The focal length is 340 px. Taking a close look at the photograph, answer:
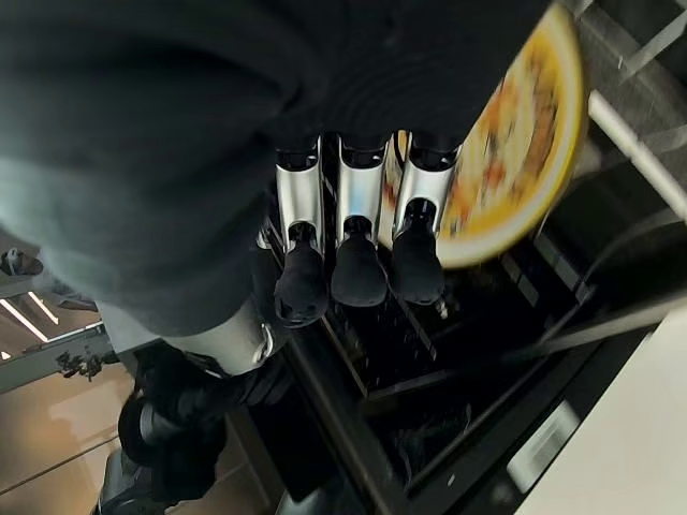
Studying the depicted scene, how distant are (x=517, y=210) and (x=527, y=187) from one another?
1.9 cm

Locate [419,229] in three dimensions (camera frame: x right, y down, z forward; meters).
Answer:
(0.034, -0.017, 0.125)

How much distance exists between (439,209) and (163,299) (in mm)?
98

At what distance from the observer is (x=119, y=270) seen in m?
0.062

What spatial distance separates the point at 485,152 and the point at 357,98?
23.7 cm

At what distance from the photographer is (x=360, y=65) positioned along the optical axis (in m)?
0.065

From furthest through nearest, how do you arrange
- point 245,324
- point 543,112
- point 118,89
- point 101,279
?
point 543,112
point 245,324
point 101,279
point 118,89

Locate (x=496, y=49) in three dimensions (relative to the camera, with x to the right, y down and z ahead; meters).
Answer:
(0.033, -0.044, 0.066)

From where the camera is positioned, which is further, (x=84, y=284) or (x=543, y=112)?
(x=543, y=112)

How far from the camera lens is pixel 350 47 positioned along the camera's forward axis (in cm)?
6.1

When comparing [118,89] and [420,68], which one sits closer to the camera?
[118,89]

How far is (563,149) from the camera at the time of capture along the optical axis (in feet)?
0.829

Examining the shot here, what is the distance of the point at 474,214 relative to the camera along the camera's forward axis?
0.899 ft

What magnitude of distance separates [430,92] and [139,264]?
0.071 m

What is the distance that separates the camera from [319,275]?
0.379 feet

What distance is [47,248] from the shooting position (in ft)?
0.189

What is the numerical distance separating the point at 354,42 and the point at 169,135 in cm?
3.7

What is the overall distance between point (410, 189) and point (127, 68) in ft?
0.321

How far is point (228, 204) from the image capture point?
64 mm

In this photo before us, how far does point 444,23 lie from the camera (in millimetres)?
59

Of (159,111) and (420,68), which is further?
(420,68)

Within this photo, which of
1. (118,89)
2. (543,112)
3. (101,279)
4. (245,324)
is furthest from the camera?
(543,112)

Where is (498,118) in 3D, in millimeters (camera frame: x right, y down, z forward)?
(132, -120, 261)
